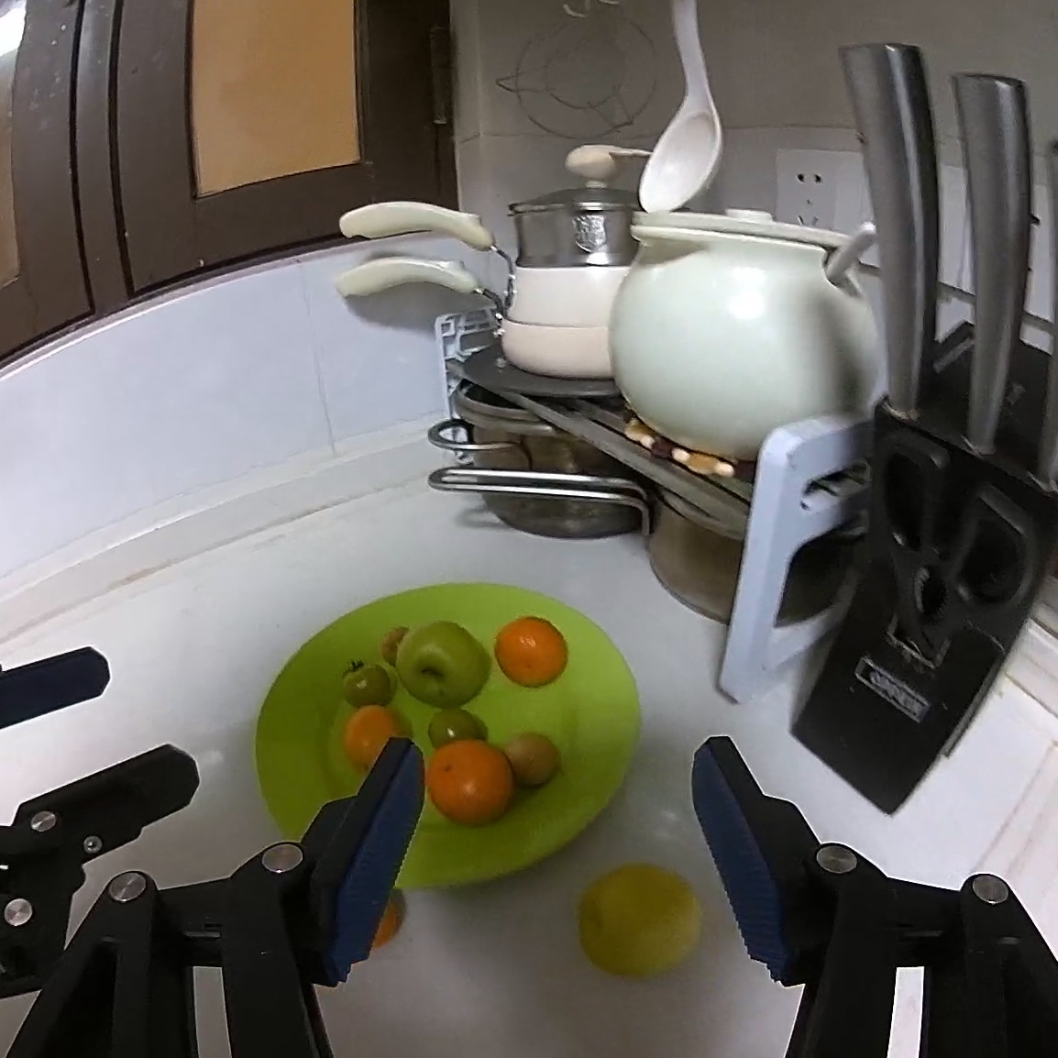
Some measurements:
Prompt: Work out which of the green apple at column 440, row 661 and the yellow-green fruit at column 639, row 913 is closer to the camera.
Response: The yellow-green fruit

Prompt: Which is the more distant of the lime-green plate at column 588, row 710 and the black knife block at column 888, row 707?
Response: The lime-green plate

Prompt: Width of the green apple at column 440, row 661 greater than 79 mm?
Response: No

